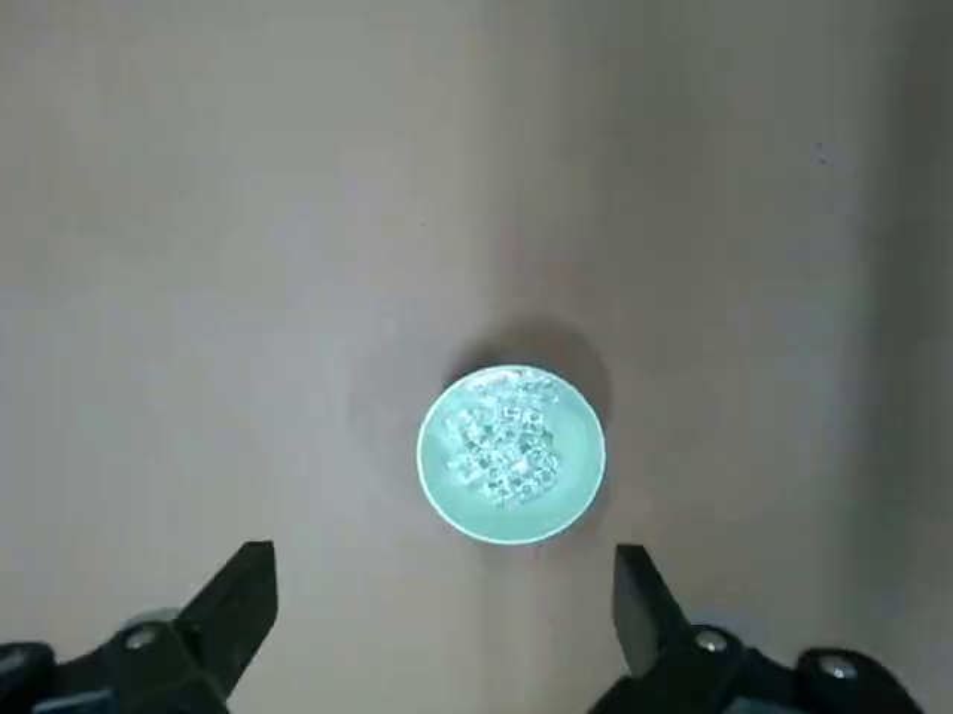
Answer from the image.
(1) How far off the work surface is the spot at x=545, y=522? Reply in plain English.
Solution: The spot at x=545, y=522 is 0.035 m above the work surface.
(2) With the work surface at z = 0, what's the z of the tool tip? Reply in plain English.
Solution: To bring its tips level with the work surface, the hand must descend 0.296 m.
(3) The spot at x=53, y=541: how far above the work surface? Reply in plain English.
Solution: Measured up from the work surface, the spot at x=53, y=541 is at 0.000 m.
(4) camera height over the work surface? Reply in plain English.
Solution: The camera is 0.442 m above the work surface.
